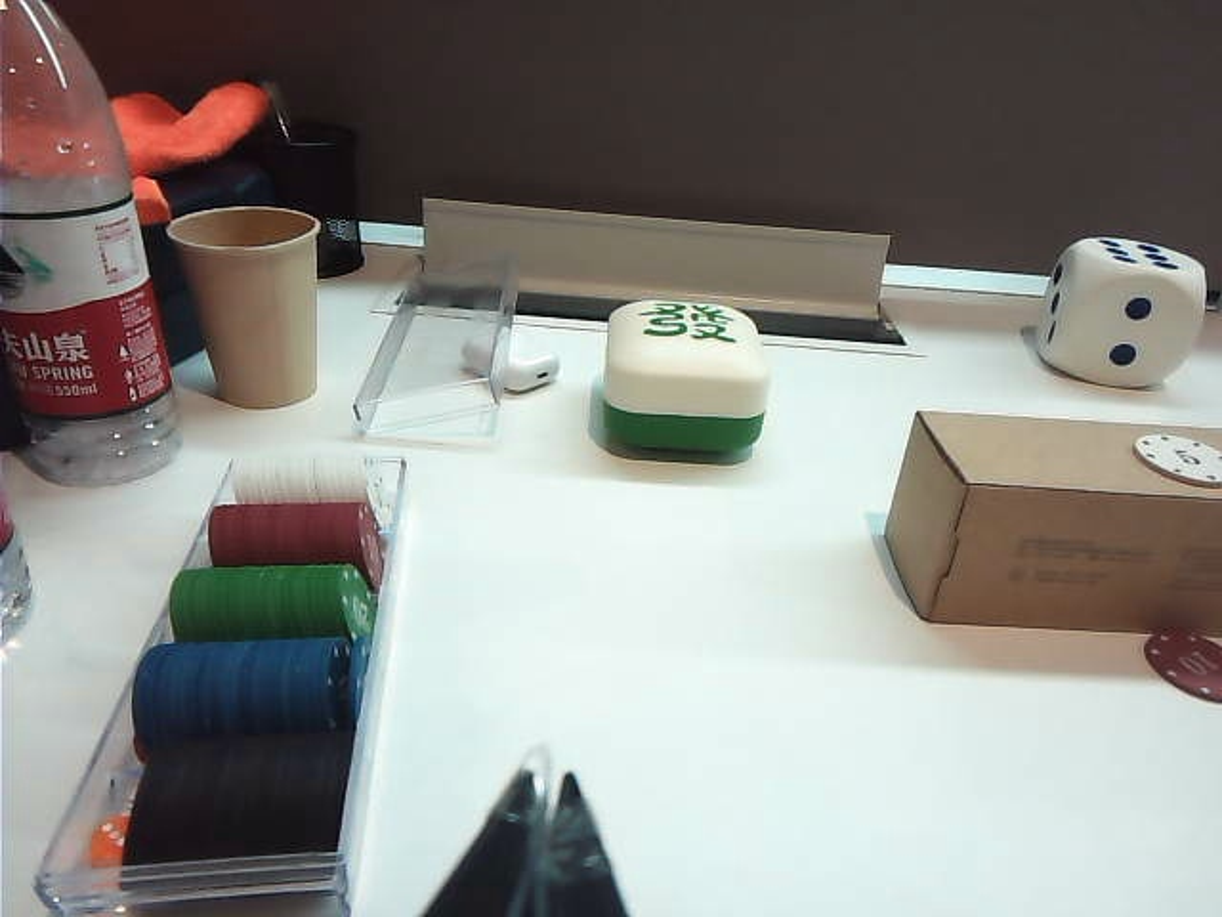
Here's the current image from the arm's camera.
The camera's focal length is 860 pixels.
Please, the length of the paper cup? Roughly is fine.
Answer: 11cm
Between the white chip and the paper cup, which is further from where the shot was taken?
Answer: the paper cup
how far away is the paper cup located at (251, 300) from the white chip located at (1177, 459)
Roughly is fine.
Answer: 43cm
Depth estimate for the box, please. Roughly is fine.
Answer: 34cm
